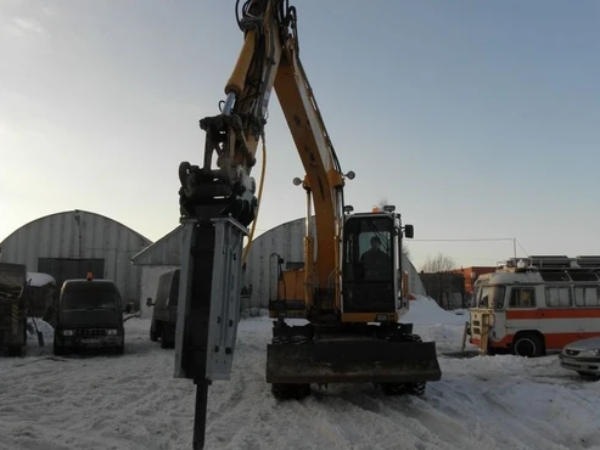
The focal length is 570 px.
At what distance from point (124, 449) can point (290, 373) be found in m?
2.93

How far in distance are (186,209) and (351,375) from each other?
4535 millimetres

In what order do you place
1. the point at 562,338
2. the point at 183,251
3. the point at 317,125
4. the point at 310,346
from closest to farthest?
the point at 183,251 → the point at 310,346 → the point at 317,125 → the point at 562,338

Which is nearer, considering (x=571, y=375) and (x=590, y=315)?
(x=571, y=375)

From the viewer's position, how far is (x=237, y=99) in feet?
22.4

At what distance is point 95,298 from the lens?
1711cm

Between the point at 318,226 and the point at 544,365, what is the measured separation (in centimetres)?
845

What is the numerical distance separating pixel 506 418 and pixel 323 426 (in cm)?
282

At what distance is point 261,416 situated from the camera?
813cm

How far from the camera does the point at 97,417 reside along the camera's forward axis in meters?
7.96

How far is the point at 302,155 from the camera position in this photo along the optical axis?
10.8m

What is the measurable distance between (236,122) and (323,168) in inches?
208

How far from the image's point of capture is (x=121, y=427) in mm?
7293

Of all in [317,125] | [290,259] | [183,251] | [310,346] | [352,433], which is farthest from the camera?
[290,259]

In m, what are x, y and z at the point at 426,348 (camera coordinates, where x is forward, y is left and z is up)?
(8.80, -1.93, -1.89)

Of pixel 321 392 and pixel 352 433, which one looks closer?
pixel 352 433

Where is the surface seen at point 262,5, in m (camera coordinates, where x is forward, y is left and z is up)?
(8.56, 0.57, 3.32)

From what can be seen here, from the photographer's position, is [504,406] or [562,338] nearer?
[504,406]

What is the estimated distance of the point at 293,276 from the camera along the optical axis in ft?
38.5

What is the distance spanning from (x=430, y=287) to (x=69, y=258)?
3530 centimetres

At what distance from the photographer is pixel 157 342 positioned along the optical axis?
21.3m

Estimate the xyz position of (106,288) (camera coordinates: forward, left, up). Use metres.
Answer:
(17.60, 6.05, -2.00)

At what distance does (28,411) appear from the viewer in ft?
27.5
